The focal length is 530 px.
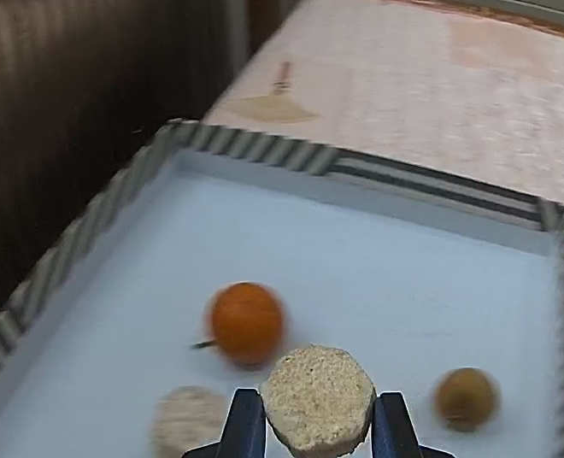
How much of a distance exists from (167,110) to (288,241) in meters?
0.409

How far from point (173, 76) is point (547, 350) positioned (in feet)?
1.742

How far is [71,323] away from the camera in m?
0.232

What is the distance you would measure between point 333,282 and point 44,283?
13.5 cm

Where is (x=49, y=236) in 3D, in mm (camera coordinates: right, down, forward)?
(-205, 3, 433)

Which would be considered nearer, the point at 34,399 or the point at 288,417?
the point at 288,417

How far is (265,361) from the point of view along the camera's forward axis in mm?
208

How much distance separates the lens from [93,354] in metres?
0.220

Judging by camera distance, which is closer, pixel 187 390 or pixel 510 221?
pixel 187 390

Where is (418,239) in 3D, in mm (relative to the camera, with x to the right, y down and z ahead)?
(72, 5, 273)

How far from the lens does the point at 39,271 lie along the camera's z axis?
8.29 inches

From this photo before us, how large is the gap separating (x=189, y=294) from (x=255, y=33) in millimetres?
610

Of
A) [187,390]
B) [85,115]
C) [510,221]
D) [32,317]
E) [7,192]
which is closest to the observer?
[187,390]

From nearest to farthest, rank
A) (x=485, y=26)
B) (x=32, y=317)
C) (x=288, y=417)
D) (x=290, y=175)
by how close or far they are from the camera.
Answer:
(x=288, y=417), (x=32, y=317), (x=290, y=175), (x=485, y=26)

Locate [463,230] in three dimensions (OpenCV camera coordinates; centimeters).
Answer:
(9.8, -0.1, 27.3)

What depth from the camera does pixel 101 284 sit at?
0.251 metres

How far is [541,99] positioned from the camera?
41.6 centimetres

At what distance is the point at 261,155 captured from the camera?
0.292m

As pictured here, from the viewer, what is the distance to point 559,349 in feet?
0.659

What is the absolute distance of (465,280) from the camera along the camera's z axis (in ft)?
0.826

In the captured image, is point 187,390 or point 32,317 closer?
point 187,390

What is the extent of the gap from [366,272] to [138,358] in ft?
0.382

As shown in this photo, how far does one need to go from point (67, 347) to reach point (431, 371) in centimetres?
16.3
